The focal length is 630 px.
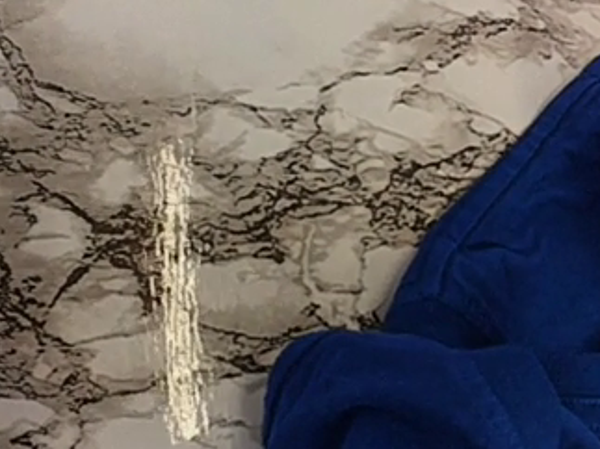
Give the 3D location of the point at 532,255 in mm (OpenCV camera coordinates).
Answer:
(81, 11, 209)

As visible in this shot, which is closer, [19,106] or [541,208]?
[19,106]

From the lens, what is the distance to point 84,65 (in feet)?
0.59

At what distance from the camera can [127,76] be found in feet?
0.60

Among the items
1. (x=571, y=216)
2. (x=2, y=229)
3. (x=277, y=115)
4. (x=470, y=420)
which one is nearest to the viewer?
(x=470, y=420)

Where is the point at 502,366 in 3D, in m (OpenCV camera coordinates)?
(0.044, 0.032, 0.131)

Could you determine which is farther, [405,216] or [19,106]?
[405,216]

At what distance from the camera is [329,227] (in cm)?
19.5

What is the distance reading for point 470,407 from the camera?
0.12 meters

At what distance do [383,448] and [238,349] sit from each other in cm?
6.5

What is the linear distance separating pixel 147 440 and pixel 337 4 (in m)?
0.16

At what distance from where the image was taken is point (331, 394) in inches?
5.28

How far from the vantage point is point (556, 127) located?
226 mm

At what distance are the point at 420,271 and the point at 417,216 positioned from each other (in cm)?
2.3

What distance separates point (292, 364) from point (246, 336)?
2.4 cm

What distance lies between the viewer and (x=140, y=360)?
6.65 inches

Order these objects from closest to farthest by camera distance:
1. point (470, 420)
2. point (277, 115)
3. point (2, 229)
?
point (470, 420) < point (2, 229) < point (277, 115)

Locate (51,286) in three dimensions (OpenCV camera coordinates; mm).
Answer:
(-69, 17, 165)

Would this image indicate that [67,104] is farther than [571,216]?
No

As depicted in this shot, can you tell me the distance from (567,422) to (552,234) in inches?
3.90

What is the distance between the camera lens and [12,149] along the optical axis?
0.17 meters

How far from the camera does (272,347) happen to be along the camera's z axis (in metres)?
0.18

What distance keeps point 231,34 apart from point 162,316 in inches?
3.63
